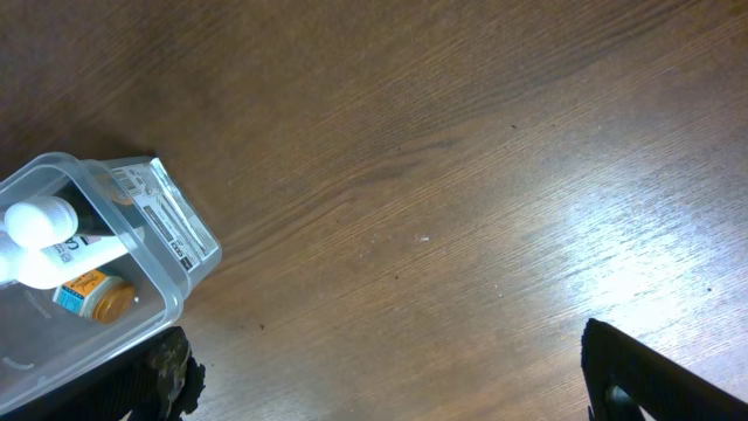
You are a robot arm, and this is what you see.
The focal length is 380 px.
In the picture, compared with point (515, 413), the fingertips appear higher.
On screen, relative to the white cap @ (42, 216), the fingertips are lower.
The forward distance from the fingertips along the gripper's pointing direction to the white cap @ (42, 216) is 12.7 cm.
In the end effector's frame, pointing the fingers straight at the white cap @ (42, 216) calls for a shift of 19.5 cm left and 2.6 cm down.
